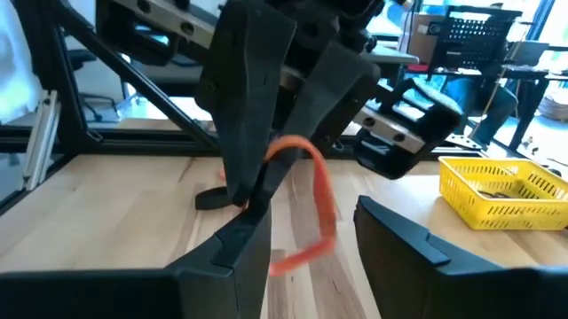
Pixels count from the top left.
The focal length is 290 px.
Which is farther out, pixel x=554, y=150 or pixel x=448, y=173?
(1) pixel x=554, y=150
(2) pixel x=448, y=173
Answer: (1) pixel x=554, y=150
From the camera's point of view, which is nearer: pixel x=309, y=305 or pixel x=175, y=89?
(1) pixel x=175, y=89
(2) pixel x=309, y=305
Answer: (2) pixel x=309, y=305
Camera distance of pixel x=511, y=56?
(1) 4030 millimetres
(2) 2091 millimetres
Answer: (2) 2091 millimetres
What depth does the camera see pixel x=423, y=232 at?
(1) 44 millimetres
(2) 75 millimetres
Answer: (2) 75 millimetres
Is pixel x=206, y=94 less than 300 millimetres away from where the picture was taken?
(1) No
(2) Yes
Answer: (2) Yes
